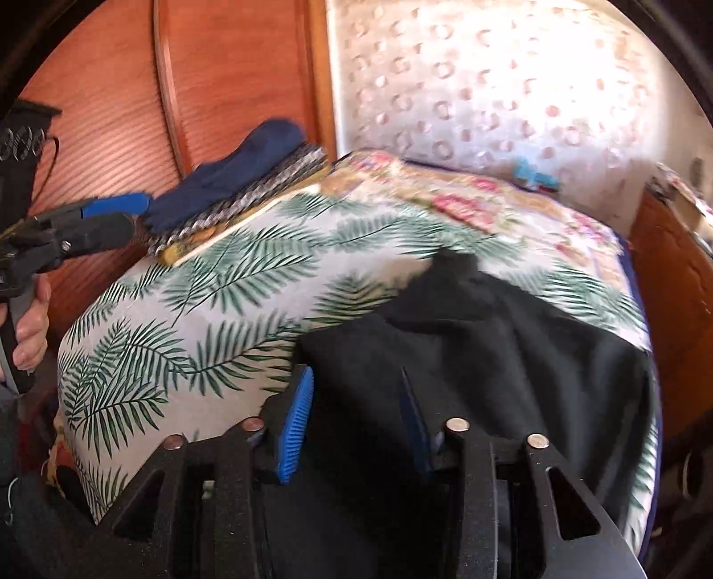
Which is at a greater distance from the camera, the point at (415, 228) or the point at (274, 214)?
the point at (274, 214)

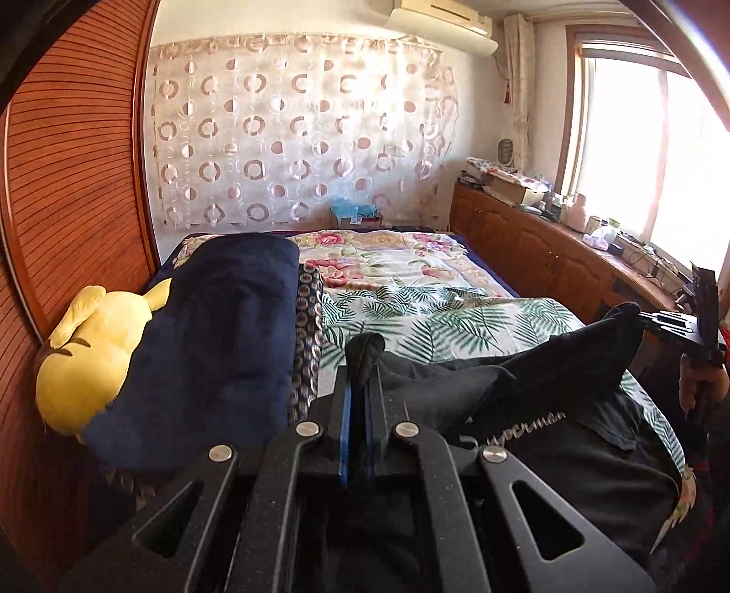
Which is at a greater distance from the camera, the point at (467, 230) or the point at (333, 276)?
the point at (467, 230)

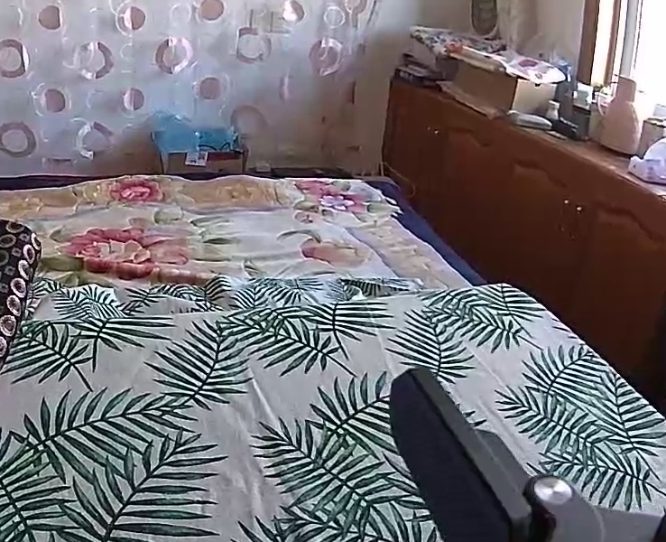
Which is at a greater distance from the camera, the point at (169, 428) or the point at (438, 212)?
the point at (438, 212)

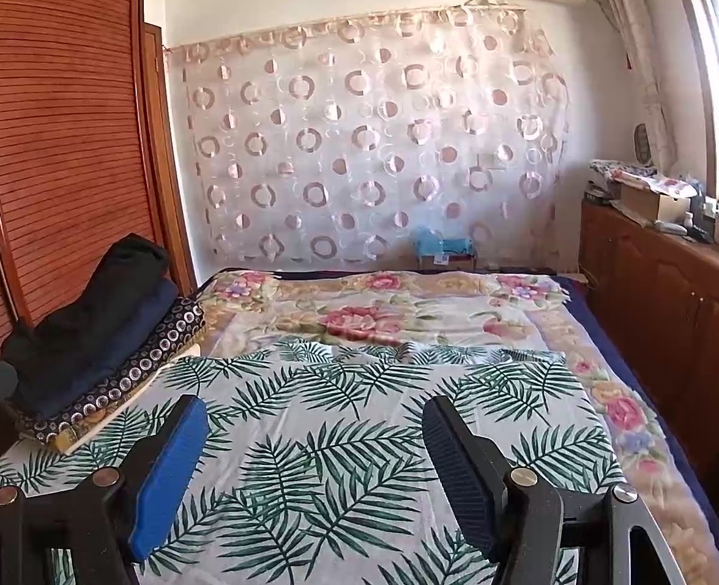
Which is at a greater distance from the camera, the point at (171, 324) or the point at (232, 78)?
the point at (232, 78)

